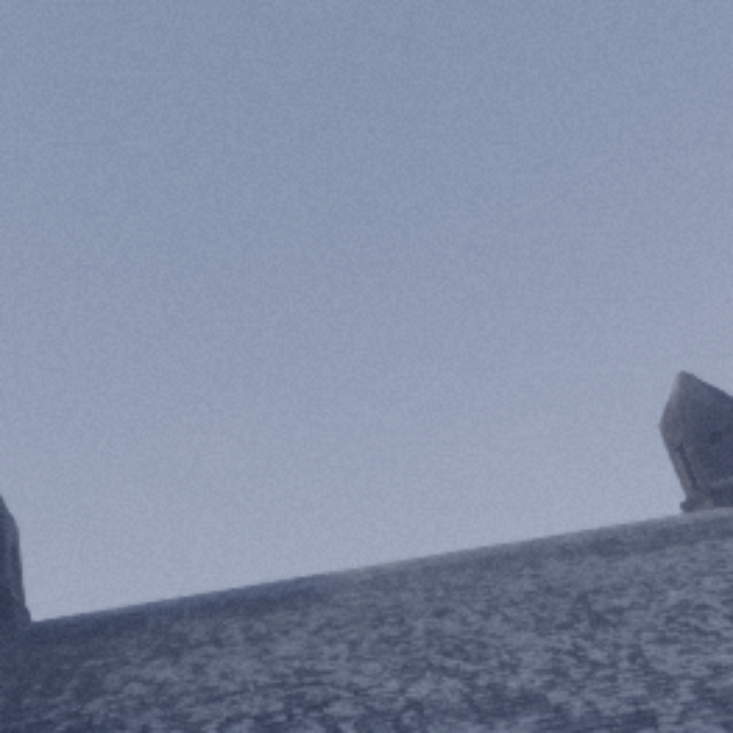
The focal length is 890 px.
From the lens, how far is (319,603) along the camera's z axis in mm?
20157

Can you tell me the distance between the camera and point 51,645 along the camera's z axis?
18680 mm

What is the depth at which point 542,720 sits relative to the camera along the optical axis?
15.4 meters

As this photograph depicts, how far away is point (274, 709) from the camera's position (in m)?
16.0

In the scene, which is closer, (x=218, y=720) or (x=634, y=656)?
(x=218, y=720)

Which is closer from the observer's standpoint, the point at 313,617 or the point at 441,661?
the point at 441,661

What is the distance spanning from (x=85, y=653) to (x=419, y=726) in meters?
7.69

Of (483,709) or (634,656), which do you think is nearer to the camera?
(483,709)

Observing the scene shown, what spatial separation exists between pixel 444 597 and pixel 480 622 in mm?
1449

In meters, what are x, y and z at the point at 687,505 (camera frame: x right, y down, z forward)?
(8.37, 4.07, 24.96)

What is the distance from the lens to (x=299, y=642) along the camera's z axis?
1832 centimetres

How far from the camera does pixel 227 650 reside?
59.4 ft

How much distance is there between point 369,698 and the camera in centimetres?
1622

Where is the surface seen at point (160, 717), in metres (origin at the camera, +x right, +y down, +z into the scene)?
(-3.94, 6.83, 15.85)

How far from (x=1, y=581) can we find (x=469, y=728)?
11.3 m

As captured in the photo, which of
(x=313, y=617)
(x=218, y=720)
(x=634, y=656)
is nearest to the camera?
(x=218, y=720)

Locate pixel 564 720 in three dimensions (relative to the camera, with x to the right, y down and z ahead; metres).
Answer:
(3.40, 6.32, 15.38)

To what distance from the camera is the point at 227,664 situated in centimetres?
1756

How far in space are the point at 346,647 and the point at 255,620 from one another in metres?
2.57

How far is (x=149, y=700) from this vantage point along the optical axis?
1639 cm

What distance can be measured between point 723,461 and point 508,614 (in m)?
9.39

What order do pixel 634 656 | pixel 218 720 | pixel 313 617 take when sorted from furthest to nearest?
pixel 313 617 > pixel 634 656 > pixel 218 720

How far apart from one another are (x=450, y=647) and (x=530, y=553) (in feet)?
16.6
